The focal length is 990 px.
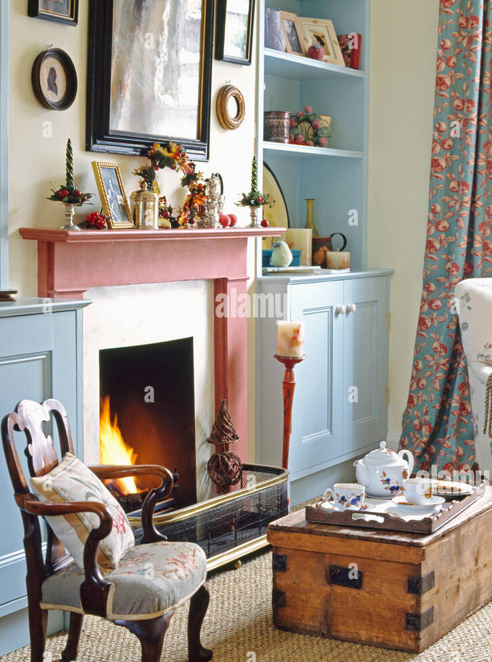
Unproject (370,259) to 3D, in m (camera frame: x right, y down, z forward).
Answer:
(0.63, -0.36, 5.03)

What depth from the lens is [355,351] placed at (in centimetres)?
464

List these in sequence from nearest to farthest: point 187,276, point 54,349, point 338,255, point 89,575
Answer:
point 89,575
point 54,349
point 187,276
point 338,255

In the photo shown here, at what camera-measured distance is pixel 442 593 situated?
2.78 m

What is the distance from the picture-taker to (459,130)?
15.3 feet

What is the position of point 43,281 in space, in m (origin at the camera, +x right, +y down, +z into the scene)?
(-0.62, -0.15, 3.03)

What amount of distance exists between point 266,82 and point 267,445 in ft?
5.77

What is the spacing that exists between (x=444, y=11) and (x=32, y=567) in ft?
11.1

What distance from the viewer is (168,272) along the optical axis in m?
3.54

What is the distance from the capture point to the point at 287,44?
4.43 metres

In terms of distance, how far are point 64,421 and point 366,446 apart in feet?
7.93

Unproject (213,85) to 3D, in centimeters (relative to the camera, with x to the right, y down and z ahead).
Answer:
(-12, -94, 381)

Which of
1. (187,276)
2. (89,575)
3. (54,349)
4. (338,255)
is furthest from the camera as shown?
(338,255)

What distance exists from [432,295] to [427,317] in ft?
0.34

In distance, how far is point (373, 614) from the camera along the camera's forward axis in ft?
8.97

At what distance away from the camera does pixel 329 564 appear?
2.77m

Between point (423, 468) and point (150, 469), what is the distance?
2.35m

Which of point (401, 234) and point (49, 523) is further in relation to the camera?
point (401, 234)

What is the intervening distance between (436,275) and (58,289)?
229 centimetres

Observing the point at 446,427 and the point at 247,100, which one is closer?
the point at 247,100

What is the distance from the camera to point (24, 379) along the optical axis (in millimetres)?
2704

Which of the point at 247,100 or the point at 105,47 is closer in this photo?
the point at 105,47

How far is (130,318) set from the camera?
11.2 ft
